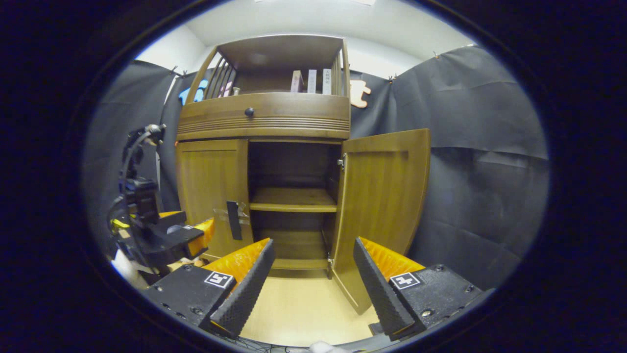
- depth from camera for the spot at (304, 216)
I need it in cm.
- The depth is 81.7 centimetres.
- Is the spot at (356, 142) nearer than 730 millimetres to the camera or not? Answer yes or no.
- Yes
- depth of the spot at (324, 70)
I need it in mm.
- Somewhere near 578 millimetres.
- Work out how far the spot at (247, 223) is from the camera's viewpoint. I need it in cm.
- It's 43.8 centimetres away.
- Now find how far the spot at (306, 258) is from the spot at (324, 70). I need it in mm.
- It's about 972 millimetres.
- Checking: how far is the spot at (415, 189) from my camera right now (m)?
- That's 0.191 metres.
